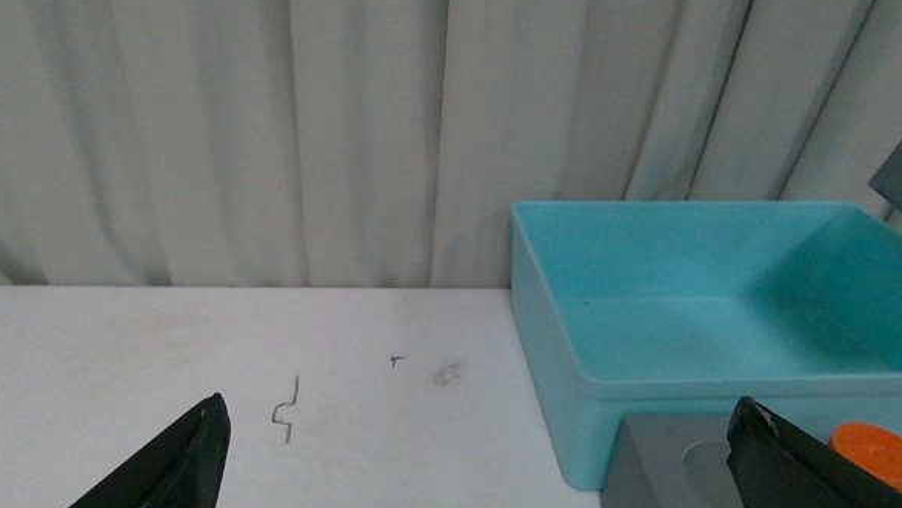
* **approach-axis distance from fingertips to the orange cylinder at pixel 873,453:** 156 mm
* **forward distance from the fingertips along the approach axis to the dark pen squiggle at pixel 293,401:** 280 mm
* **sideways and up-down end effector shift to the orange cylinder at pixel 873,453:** 239 mm right / 176 mm down
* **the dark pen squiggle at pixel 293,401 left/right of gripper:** Left
